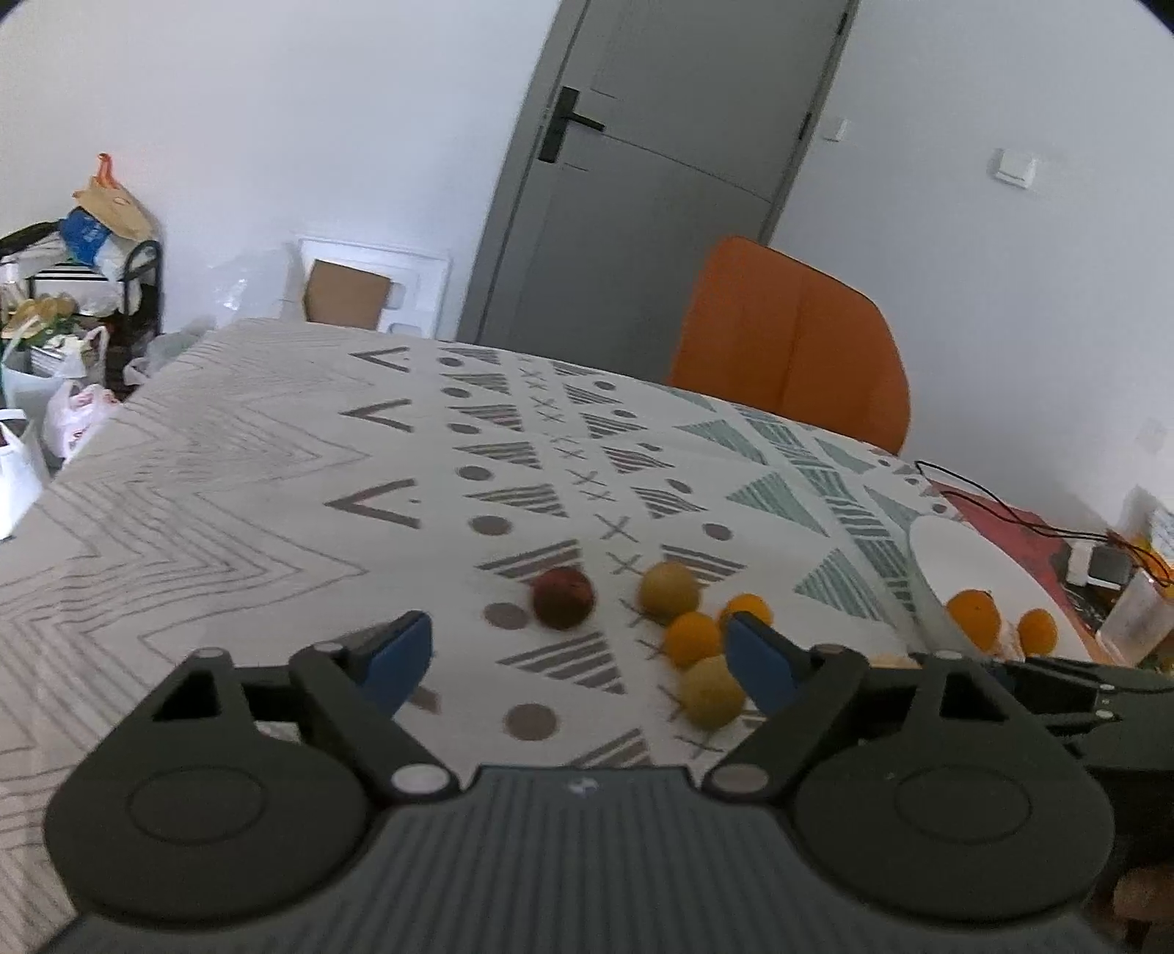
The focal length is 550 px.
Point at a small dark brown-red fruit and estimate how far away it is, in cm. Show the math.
Position in the image: (560, 594)
Edge pixels: (532, 598), (595, 598)
Apparent size = 595 - 532 = 63 px
Physical size ≈ 2.5 cm
Depth = focal length * physical size / apparent size = 550 * 2.5 / 63 = 21.8 cm
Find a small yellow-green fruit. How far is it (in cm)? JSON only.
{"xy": [711, 693], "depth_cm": 18.7}
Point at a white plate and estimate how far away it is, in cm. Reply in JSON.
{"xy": [952, 561], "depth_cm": 34.6}
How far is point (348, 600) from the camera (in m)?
0.185
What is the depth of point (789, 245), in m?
1.519
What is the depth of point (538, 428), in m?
0.342
